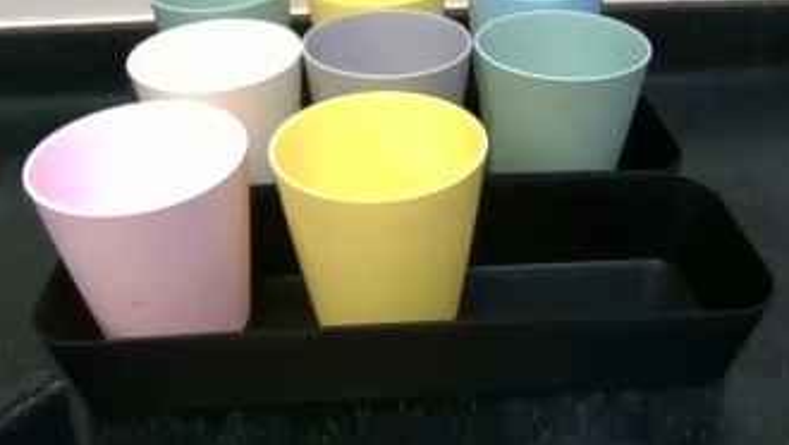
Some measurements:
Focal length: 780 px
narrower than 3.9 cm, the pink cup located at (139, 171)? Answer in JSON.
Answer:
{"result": false}
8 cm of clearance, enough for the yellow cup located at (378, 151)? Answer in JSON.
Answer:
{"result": true}
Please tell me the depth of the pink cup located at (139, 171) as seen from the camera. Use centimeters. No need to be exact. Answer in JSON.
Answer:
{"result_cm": 29}
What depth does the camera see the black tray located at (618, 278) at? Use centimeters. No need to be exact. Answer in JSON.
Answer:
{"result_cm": 35}
